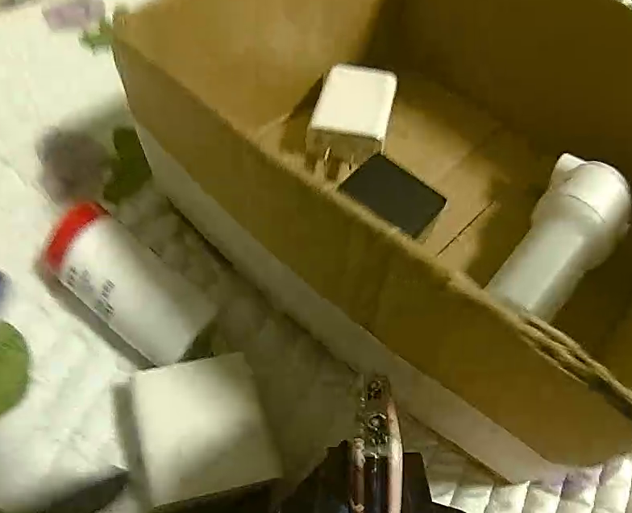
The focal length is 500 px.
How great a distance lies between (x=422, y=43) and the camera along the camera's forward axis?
10.43 inches

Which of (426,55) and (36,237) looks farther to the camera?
(426,55)

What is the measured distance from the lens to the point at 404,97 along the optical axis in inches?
10.71

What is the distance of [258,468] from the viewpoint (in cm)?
15.1

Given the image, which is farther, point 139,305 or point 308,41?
point 308,41

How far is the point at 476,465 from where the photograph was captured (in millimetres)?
163

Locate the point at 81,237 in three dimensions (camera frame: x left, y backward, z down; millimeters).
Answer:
(92, -179, -10)

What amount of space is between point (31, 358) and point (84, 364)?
0.085 ft

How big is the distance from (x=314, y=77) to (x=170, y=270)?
138 millimetres

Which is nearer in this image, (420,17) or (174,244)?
(174,244)

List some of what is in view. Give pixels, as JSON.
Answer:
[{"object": "cardboard box", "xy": [342, 246]}]

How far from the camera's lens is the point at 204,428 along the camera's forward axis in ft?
0.52

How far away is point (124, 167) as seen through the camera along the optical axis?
238mm

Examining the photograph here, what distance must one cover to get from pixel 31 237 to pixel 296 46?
6.22 inches

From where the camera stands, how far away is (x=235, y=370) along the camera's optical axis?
16.8 centimetres

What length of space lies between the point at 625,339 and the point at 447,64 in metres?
0.18

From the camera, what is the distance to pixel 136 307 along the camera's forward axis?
0.17 metres

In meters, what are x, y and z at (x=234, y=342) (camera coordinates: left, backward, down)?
(0.032, -0.189, 0.033)
